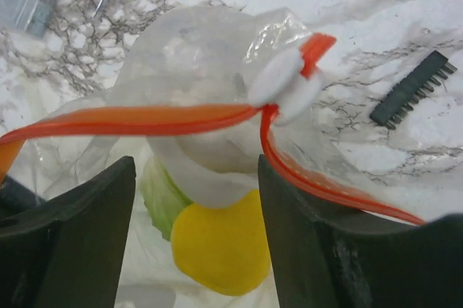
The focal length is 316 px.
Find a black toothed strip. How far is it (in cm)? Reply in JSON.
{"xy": [414, 87], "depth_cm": 27.0}
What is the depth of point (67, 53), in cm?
42.6
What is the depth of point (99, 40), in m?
0.41
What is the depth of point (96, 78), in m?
0.40
